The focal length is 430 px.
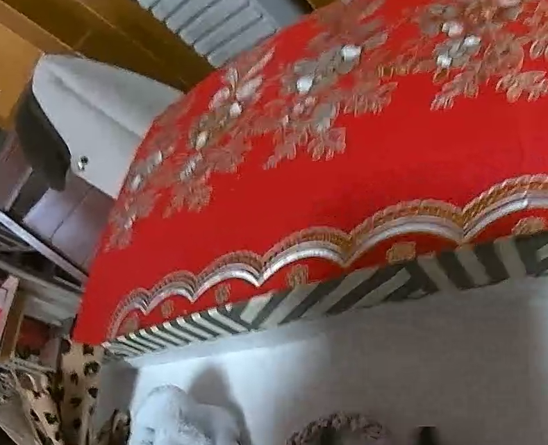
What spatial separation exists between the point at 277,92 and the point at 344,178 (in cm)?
12.5

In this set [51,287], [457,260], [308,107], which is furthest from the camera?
[51,287]

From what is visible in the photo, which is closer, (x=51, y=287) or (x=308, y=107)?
(x=308, y=107)

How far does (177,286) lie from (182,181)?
10.1 cm

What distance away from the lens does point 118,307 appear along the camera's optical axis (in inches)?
12.03

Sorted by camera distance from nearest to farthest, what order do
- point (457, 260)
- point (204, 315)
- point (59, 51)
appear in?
point (457, 260)
point (204, 315)
point (59, 51)

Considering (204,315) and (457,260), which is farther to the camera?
(204,315)

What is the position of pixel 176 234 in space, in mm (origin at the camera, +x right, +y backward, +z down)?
(-67, -290, 6)

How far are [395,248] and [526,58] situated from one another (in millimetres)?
115

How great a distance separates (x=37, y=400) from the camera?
16.3 cm

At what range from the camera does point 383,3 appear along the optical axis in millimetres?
281

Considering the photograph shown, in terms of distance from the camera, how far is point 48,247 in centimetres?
89.2

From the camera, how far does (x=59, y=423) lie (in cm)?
17.0

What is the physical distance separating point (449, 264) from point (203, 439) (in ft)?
0.340

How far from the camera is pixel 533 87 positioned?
0.157 m

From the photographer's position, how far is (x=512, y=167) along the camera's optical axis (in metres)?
0.144

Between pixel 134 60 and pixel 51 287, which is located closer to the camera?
pixel 134 60

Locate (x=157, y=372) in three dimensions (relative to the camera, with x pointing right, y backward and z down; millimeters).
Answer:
(-66, -219, 78)

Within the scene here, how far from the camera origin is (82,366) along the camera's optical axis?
19.6 cm

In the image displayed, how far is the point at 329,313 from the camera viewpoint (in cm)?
13.7

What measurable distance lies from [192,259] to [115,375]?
3.25 inches

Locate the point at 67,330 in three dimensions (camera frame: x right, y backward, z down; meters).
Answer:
(-1.380, -2.517, 0.599)

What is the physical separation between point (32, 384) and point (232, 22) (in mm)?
860
